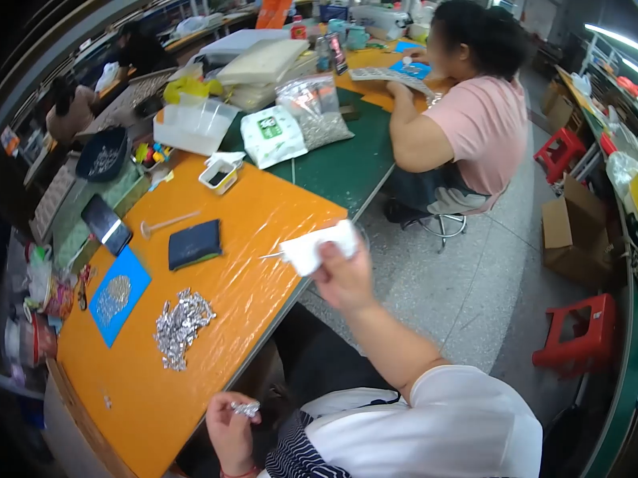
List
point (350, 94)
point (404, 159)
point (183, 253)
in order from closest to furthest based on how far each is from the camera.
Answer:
point (183, 253)
point (404, 159)
point (350, 94)

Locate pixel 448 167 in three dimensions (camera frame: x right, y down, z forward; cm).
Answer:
(42.9, -23.9, 71.2)

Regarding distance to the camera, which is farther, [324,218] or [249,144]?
[249,144]

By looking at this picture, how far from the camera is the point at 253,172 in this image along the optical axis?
1.690 ft

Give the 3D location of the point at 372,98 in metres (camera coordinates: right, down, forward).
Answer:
(0.154, -0.420, 0.635)

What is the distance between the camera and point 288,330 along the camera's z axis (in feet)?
1.80

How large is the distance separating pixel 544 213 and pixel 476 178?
3.707 feet

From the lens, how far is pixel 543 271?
104.4cm

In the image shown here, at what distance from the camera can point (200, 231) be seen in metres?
0.42

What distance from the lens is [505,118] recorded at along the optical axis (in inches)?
16.77

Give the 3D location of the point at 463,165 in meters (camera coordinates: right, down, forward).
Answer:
(0.429, -0.221, 0.621)

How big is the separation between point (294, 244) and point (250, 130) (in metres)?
0.42

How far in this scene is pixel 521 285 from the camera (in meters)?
1.05

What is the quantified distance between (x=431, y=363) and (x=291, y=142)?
1.605 feet

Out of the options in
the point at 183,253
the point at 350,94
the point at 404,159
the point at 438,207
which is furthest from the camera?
the point at 438,207

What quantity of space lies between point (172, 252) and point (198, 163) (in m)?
0.26

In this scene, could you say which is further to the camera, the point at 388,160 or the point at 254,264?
the point at 388,160

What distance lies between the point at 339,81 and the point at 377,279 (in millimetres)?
887

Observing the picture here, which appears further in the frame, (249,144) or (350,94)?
(350,94)

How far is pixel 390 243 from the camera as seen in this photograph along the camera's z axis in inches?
49.00

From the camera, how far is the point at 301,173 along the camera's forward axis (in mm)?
511

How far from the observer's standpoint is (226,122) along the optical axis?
0.53 m

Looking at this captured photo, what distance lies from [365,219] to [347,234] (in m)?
1.08
